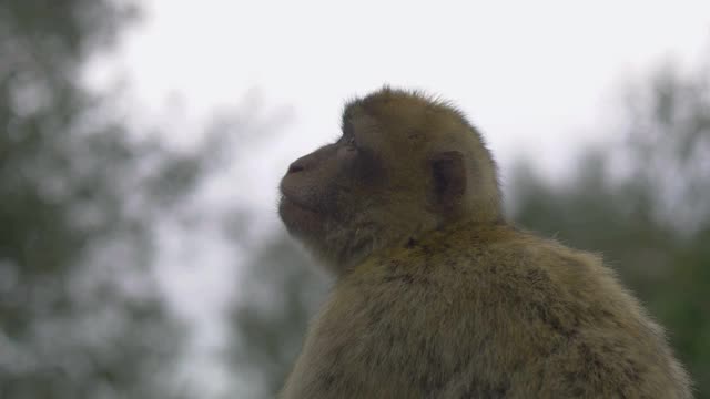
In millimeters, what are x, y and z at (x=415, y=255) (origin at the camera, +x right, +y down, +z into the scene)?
(188, 174, 3135)

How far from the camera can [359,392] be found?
2881mm

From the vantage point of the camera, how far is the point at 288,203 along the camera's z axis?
3494mm

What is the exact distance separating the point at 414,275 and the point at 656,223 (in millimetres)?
10053

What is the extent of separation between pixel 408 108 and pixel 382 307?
0.86 m

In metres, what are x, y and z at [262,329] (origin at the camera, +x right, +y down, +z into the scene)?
(-1.82, 2.57, 19.86)

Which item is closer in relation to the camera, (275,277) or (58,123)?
(58,123)

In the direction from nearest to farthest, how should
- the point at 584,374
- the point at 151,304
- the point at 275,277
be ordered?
the point at 584,374
the point at 151,304
the point at 275,277

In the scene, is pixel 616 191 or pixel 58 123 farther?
pixel 616 191

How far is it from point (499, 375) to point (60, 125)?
1010 cm

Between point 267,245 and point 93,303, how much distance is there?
547cm

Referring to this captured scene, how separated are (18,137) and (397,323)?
32.7 ft

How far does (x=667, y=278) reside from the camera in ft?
34.0

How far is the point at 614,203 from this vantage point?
45.7 ft

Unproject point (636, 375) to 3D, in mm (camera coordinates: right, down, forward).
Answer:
(735, 460, 2637)

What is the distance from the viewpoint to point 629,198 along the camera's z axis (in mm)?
14109

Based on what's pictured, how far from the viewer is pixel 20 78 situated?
12.0 m

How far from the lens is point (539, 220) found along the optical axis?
42.4 ft

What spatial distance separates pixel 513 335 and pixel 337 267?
3.14 ft

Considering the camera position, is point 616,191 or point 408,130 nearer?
point 408,130

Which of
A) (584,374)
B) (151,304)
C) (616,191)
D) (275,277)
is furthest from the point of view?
(275,277)

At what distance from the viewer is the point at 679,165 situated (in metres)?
15.6

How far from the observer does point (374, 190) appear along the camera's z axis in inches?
135
